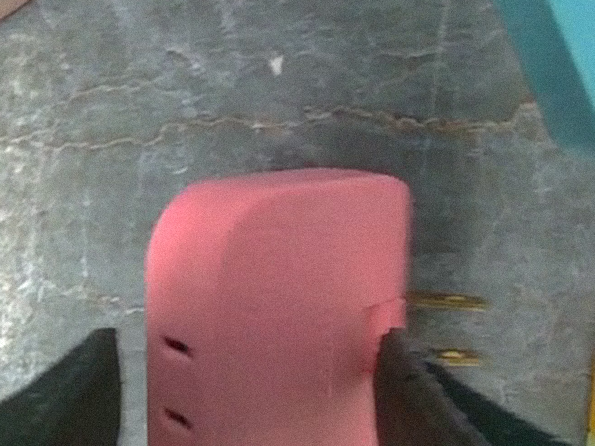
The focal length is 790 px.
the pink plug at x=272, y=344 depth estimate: 13 centimeters.
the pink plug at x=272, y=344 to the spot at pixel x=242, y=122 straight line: 5 centimeters.
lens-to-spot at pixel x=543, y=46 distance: 14 centimeters.
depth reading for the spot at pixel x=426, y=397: 11 centimeters.
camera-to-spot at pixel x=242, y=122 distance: 16 centimeters.
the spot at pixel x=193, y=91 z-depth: 16 centimeters.
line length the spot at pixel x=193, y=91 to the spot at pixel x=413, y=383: 8 centimeters.
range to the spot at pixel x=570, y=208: 17 centimeters.
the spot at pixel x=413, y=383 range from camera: 11 centimeters.
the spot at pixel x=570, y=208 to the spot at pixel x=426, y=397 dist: 8 centimeters.
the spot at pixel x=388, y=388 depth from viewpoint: 12 centimeters.
